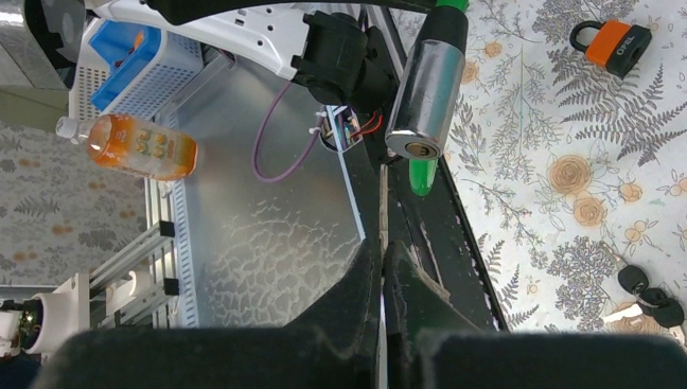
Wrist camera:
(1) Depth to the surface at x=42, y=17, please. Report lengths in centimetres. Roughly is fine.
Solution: 15 centimetres
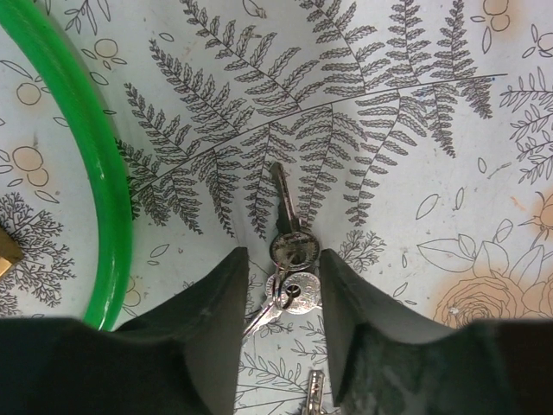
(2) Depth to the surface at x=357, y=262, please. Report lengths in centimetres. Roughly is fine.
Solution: 15 centimetres
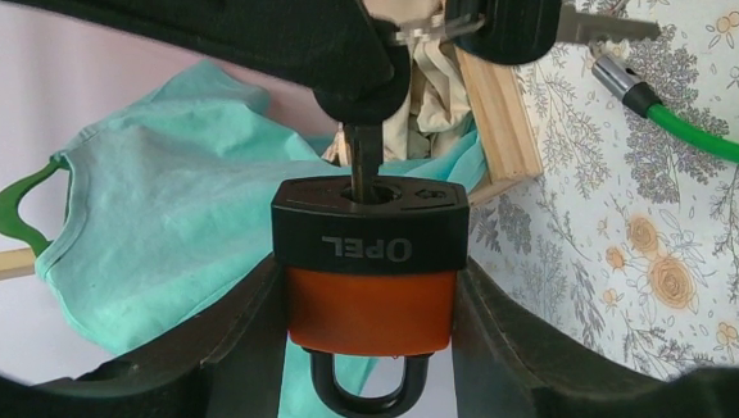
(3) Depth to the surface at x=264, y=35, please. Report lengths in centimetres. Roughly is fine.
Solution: 11 centimetres
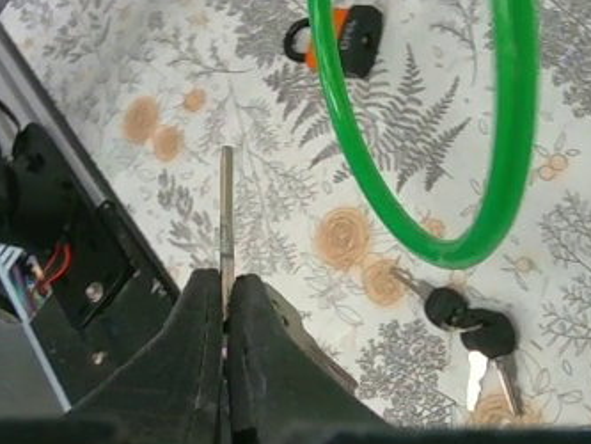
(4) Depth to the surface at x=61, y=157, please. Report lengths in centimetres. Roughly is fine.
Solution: 64 centimetres
